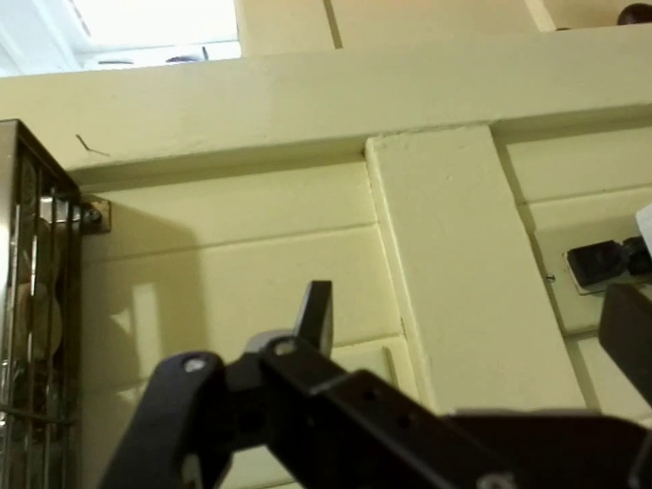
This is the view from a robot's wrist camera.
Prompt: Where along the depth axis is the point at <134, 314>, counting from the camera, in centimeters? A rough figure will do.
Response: Somewhere near 33 cm.

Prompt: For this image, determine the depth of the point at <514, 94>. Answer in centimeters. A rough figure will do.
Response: Around 40 cm.

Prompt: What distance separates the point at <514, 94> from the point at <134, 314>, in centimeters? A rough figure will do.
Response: Straight line: 33 cm.

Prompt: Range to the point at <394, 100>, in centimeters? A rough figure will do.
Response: Its depth is about 39 cm.

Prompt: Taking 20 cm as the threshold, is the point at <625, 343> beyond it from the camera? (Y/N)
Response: N

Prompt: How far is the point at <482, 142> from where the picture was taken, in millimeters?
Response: About 375 mm.

